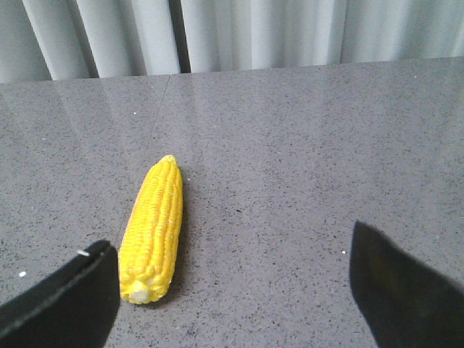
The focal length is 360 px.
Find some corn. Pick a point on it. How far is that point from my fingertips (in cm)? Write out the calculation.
Where the fingertips would meet: pixel (238, 263), depth ≈ 11.7 cm
Corn: pixel (148, 246), depth ≈ 28.7 cm
Ahead = object depth - fingertip depth = 28.7 - 11.7 = 17.0 cm
Right of the fingertips ≈ -6.8 cm
Down from the fingertips ≈ 3.3 cm
Total distance = sqrt(ahead^2 + right^2 + down^2) = sqrt(17.0^2 + (-6.8)^2 + 3.3^2) = 18.6 cm
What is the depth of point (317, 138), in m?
0.474
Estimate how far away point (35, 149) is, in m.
0.495
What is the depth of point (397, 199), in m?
0.378
